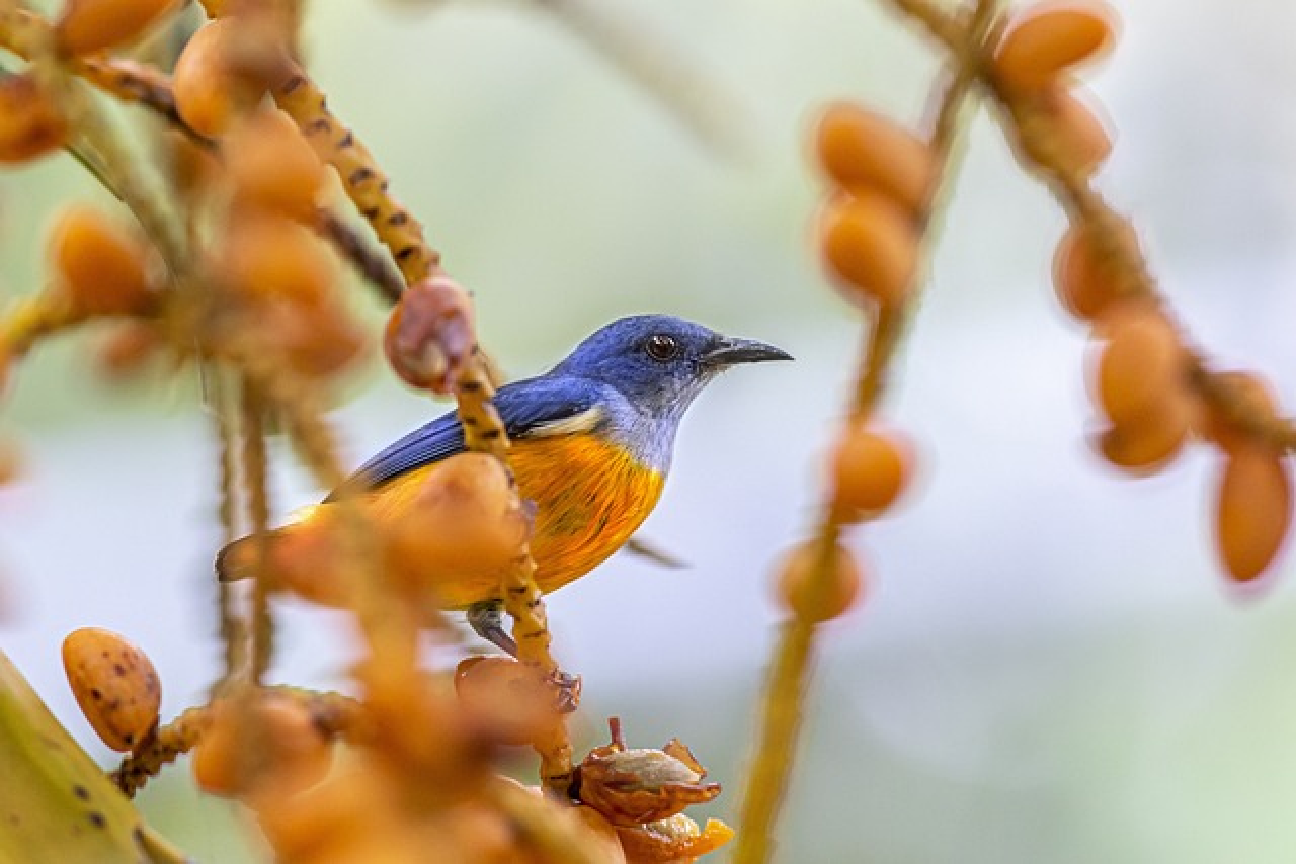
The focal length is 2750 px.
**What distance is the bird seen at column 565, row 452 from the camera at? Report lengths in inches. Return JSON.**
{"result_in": 15.6}

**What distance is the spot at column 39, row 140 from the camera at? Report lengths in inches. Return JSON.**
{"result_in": 9.5}

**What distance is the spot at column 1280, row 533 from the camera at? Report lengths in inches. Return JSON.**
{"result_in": 9.0}

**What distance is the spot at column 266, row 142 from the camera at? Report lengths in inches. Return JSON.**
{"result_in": 8.5}

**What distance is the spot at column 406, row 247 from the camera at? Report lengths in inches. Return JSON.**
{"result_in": 8.6}

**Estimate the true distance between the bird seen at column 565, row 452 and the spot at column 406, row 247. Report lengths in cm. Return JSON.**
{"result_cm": 17.9}

